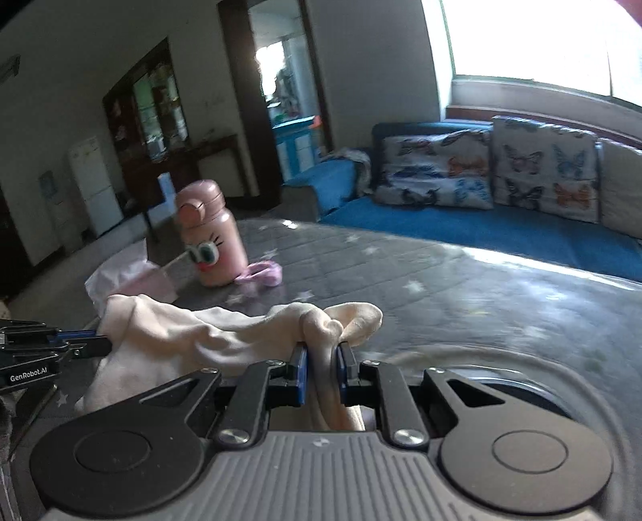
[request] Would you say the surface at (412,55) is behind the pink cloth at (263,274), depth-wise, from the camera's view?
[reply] Yes.
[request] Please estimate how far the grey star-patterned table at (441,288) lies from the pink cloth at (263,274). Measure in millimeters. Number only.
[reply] 241
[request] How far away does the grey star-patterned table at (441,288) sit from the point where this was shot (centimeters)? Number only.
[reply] 35.6
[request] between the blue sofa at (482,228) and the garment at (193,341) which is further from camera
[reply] blue sofa
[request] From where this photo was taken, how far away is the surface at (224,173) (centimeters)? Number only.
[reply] 279.2
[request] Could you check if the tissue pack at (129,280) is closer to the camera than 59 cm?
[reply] Yes.
